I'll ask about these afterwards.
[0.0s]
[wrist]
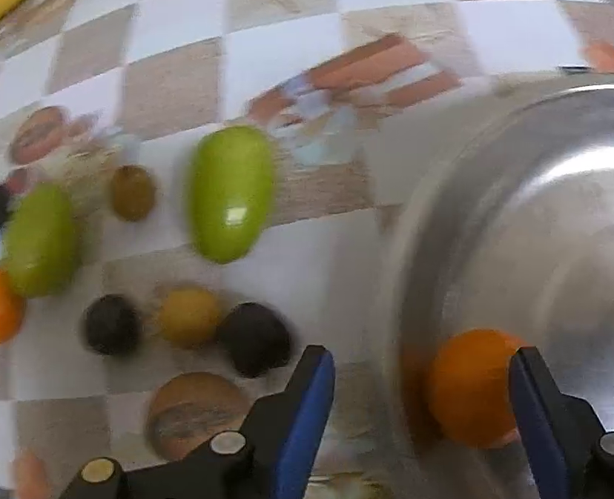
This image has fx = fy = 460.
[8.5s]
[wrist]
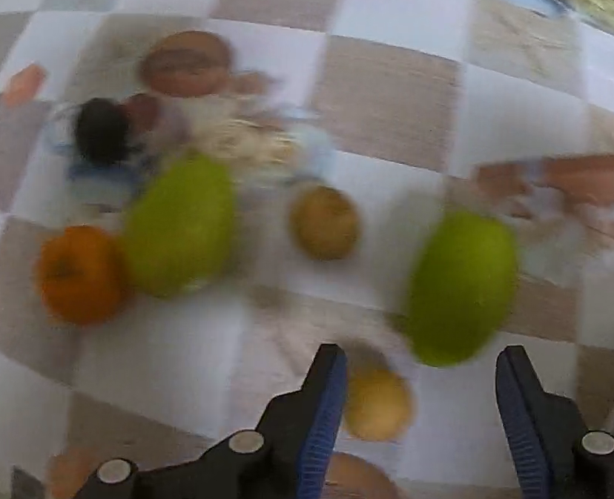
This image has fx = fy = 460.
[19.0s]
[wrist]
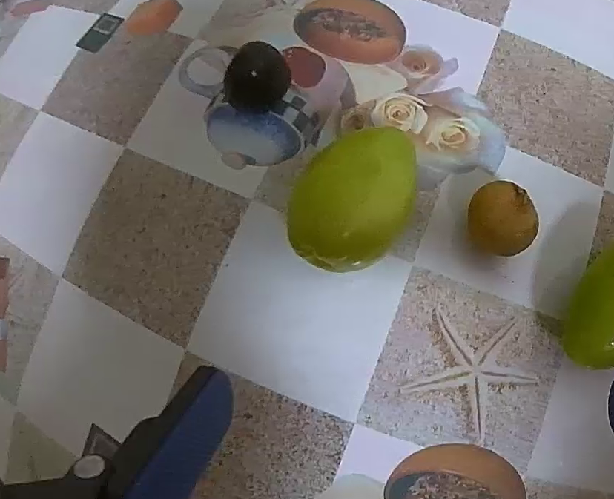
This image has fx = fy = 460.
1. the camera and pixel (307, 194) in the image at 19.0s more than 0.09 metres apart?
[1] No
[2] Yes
[2]
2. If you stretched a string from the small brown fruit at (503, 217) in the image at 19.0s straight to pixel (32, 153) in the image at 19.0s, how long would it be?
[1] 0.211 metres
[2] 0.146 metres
[1]
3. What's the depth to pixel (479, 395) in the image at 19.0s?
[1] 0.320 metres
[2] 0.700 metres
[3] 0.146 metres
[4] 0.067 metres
[3]
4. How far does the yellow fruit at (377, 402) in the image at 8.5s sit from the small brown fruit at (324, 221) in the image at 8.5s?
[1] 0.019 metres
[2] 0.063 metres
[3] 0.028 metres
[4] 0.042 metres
[2]
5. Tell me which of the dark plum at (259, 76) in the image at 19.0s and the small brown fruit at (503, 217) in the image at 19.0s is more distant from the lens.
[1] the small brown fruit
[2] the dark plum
[2]
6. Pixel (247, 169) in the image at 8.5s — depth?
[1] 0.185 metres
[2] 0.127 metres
[1]
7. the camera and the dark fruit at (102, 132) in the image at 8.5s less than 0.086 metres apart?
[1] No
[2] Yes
[1]
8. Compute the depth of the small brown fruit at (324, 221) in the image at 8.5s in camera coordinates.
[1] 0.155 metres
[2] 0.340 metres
[1]
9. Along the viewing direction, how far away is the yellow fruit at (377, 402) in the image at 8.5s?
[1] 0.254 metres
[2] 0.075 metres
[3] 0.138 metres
[3]
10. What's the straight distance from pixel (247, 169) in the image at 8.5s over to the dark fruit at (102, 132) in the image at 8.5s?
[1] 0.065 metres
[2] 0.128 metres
[1]
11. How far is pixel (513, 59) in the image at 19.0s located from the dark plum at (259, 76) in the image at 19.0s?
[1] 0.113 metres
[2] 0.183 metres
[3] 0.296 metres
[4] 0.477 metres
[1]
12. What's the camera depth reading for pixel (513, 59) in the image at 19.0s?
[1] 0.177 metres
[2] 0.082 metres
[1]
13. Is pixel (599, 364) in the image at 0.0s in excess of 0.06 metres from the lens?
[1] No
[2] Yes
[2]
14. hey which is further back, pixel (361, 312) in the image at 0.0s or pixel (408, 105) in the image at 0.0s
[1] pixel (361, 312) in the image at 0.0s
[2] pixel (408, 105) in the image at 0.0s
[2]
